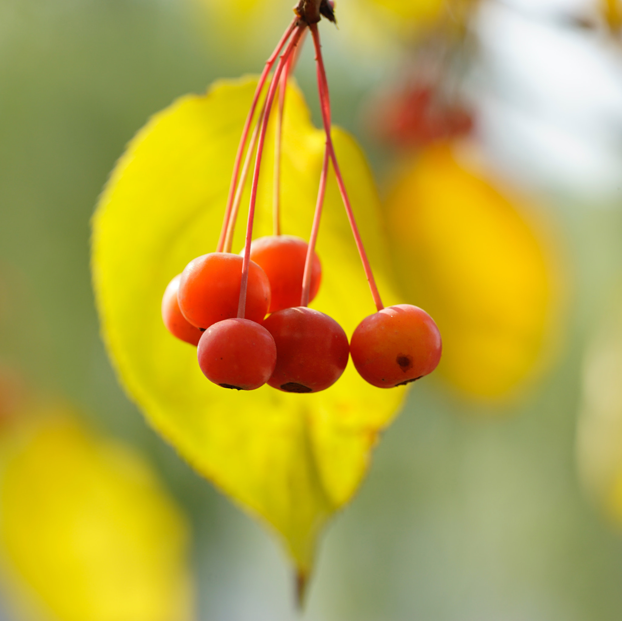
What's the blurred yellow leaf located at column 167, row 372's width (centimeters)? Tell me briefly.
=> About 4.2 cm across.
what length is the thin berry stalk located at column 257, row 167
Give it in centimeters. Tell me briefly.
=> around 3.5 cm
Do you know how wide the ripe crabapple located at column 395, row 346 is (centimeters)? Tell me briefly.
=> I'd put it at 1.0 cm.
